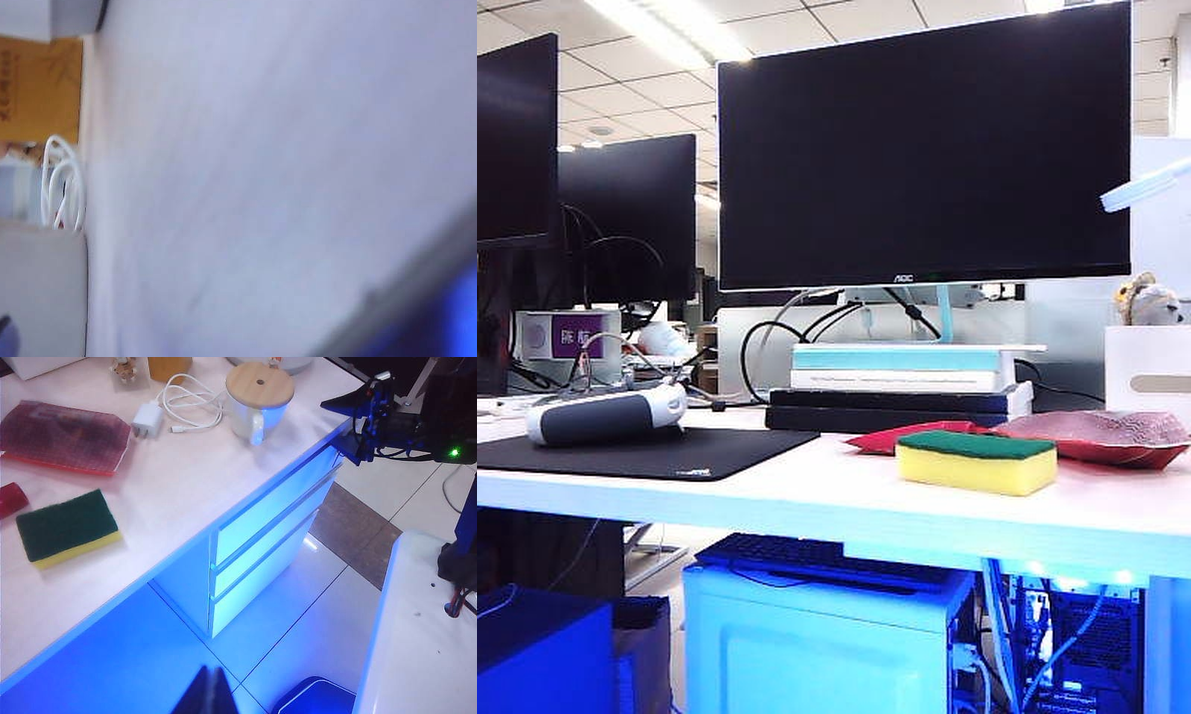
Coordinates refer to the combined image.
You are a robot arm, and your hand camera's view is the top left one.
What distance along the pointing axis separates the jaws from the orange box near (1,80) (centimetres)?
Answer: approx. 22.4 centimetres
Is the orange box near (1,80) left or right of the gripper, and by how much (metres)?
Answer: 0.153 metres to the left
